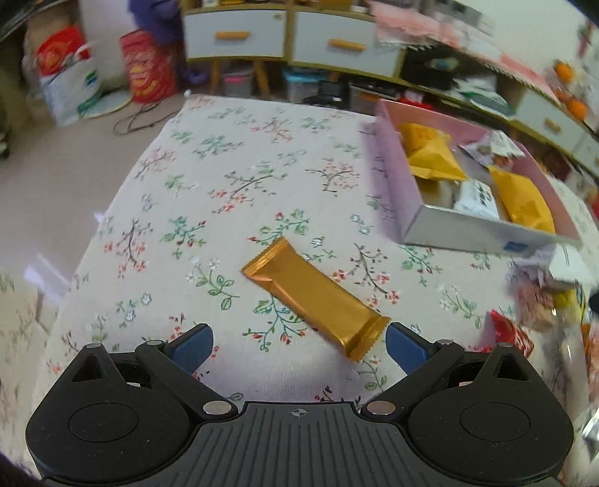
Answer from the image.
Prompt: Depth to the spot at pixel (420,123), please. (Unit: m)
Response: 0.311 metres

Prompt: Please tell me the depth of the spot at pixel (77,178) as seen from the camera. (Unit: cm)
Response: 70.4 centimetres

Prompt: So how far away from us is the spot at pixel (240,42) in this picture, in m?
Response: 0.725 metres

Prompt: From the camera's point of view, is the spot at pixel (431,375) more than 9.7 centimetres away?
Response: No

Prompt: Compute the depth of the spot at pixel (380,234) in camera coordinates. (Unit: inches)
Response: 9.2 inches

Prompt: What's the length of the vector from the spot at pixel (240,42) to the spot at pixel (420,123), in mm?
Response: 782 millimetres

